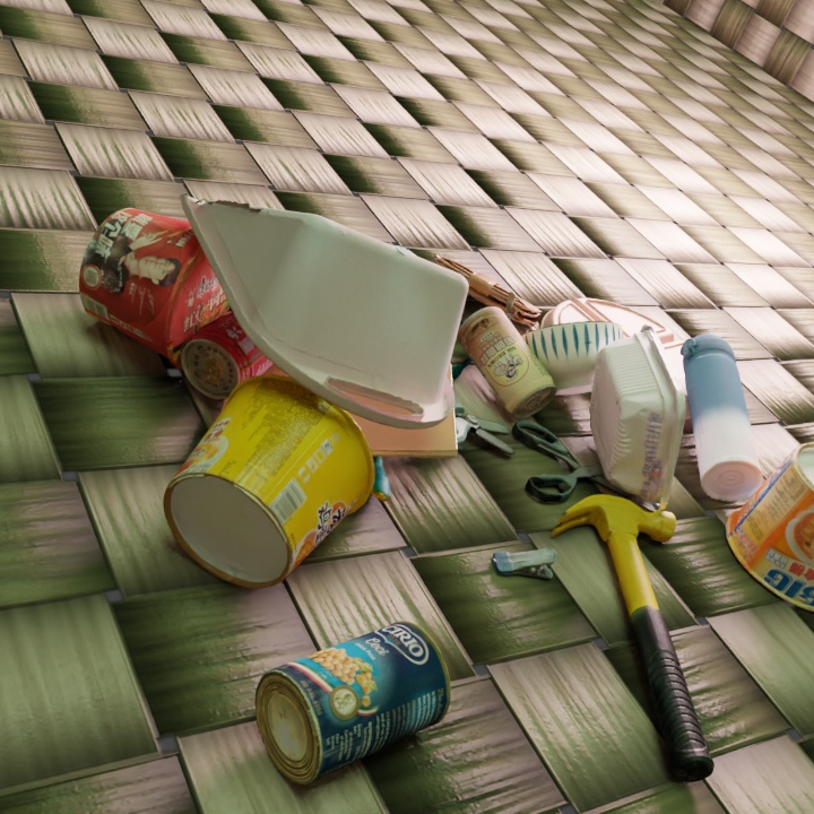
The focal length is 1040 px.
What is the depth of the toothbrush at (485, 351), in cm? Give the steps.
Edges: (493, 311), (493, 383)
Physical size parallel to the image plane: about 8.1 cm
Apparent size = 383 - 311 = 72 px
Depth = focal length * physical size / apparent size = 1040 * 8.1 / 72 = 117.0 cm
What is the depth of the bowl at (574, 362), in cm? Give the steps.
Edges: (525, 336), (625, 336)
Physical size parallel to the image plane: about 11.1 cm
Apparent size = 625 - 525 = 100 px
Depth = focal length * physical size / apparent size = 1040 * 11.1 / 100 = 115.4 cm
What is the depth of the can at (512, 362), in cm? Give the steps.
Edges: (472, 313), (540, 410)
Physical size parallel to the image plane: about 12.6 cm
Apparent size = sqrt((540 - 472)^2 + (410 - 313)^2) = 118 px
Depth = focal length * physical size / apparent size = 1040 * 12.6 / 118 = 111.1 cm
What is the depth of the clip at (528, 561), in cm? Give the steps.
Edges: (491, 559), (557, 559)
Physical size parallel to the image plane: about 5.7 cm
Apparent size = 557 - 491 = 66 px
Depth = focal length * physical size / apparent size = 1040 * 5.7 / 66 = 89.8 cm
